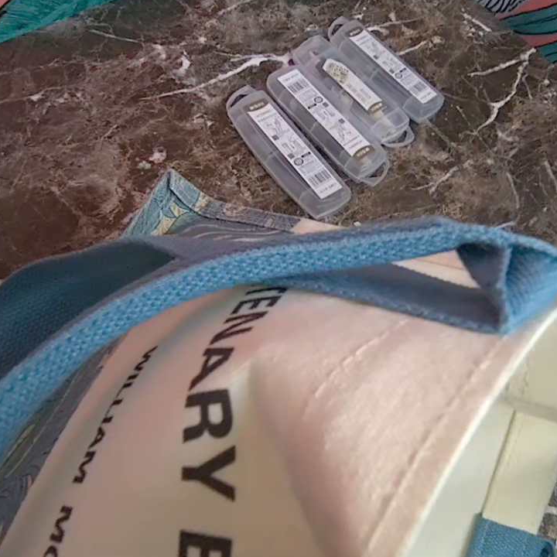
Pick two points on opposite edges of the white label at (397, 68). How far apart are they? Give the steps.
True size ≈ 10.7 cm
Edges: (357, 32), (432, 100)
Apparent size = √((432 - 357)² + (100 - 32)²) = 101 px
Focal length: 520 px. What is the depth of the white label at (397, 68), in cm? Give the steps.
Distance = focal length × true size / apparent size = 520 × 10.7 / 101 = 55.1 cm
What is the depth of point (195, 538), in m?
0.106
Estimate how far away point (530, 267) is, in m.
0.114
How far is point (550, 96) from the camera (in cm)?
61.3
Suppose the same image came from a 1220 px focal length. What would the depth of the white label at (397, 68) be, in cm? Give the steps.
Distance = focal length × true size / apparent size = 1220 × 10.7 / 101 = 129.2 cm
